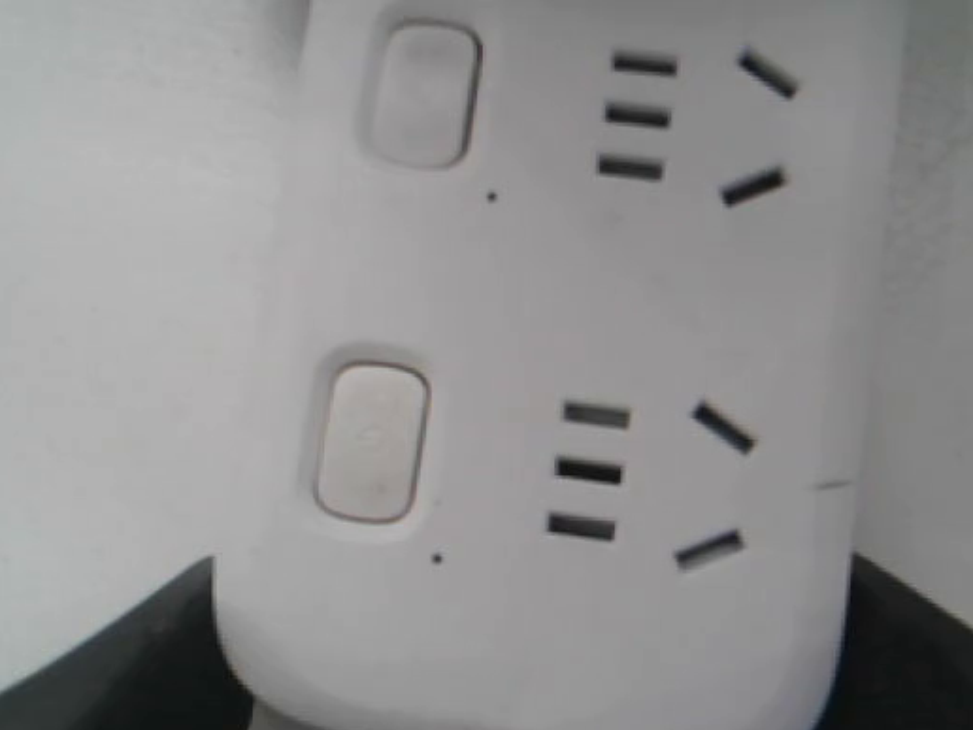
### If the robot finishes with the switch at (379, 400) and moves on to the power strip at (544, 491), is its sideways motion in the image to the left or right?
right

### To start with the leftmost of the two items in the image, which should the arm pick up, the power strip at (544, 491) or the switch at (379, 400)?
the switch

